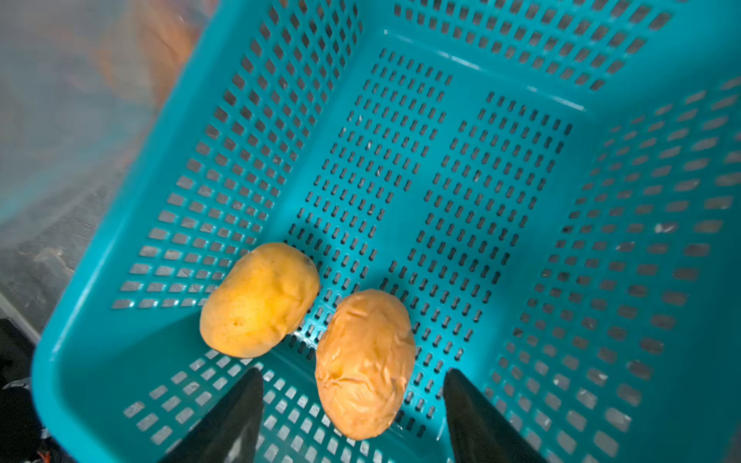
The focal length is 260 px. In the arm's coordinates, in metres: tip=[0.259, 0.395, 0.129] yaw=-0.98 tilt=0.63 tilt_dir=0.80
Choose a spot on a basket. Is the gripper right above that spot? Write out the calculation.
Basket: pixel (492, 156)
Spot straight below the gripper: (374, 336)
Gap right in the image ≈ 0.090 m
Gap up in the image ≈ 0.122 m
Image right, in the arm's axes = (cos(yaw), sin(yaw)) = (cos(-0.98), sin(-0.98)) = (0.557, -0.830)
Image up, in the arm's axes = (-sin(yaw), cos(yaw)) = (0.830, 0.557)
Move = gap right × image right + gap up × image up = 0.090 × (0.557, -0.830) + 0.122 × (0.830, 0.557) = (0.151, -0.007) m
Goal = tip + move = (0.259, 0.395) + (0.151, -0.007) = (0.410, 0.388) m
Length of the move = √(0.151² + (-0.007)²) = 0.151 m
Lined up (within 0.02 m)? 0.151 ≥ 0.02, so no
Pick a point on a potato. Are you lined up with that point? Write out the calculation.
Potato: pixel (263, 298)
Spot straight below the gripper: (374, 336)
Gap right in the image ≈ -0.070 m
Gap up in the image ≈ 0.022 m
Image right, in the arm's axes = (cos(yaw), sin(yaw)) = (cos(-0.98), sin(-0.98)) = (0.557, -0.830)
Image up, in the arm's axes = (-sin(yaw), cos(yaw)) = (0.830, 0.557)
Move = gap right × image right + gap up × image up = -0.070 × (0.557, -0.830) + 0.022 × (0.830, 0.557) = (-0.021, 0.070) m
Goal = tip + move = (0.259, 0.395) + (-0.021, 0.070) = (0.238, 0.465) m
Length of the move = √((-0.021)² + 0.070²) = 0.073 m
Lined up (within 0.02 m)? 0.073 ≥ 0.02, so no
